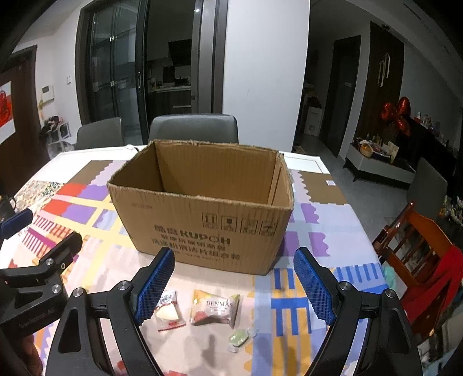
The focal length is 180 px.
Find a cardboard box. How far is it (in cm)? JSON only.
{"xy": [202, 214], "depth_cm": 18.9}
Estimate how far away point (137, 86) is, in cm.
117.1
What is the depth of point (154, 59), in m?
2.486
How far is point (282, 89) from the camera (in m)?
1.111
